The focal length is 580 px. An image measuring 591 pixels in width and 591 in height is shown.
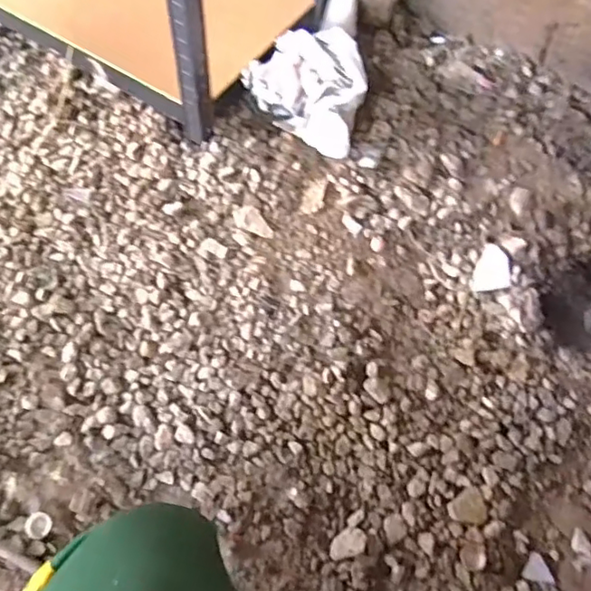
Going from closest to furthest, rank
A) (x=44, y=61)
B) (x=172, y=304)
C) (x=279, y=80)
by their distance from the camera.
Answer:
(x=172, y=304) → (x=279, y=80) → (x=44, y=61)

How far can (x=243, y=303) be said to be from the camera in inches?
35.99

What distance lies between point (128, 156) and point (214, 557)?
29.99 inches

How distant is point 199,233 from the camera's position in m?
0.97

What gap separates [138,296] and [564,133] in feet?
2.65

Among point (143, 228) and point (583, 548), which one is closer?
point (583, 548)

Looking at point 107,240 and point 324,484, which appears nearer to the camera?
point 324,484

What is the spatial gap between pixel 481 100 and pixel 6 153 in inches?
34.75

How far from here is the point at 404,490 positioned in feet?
2.57

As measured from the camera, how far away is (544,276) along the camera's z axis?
3.007ft

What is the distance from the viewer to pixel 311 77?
3.214 feet

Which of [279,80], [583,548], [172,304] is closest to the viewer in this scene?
[583,548]

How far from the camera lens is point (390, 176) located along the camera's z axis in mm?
1015

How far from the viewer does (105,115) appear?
3.577 feet

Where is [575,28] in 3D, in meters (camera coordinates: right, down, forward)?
(0.524, -0.500, 1.092)

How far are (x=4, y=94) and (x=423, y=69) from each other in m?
0.82

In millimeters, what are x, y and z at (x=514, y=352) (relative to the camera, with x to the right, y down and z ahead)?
(333, 87, 878)

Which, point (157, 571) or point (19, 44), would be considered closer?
point (157, 571)

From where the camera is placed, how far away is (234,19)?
3.947 feet

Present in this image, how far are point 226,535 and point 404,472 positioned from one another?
25.4 cm

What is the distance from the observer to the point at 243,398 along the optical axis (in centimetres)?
84.2

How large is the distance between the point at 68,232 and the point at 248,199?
12.18 inches

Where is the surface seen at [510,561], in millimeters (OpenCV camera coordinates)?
(279, 345, 743)
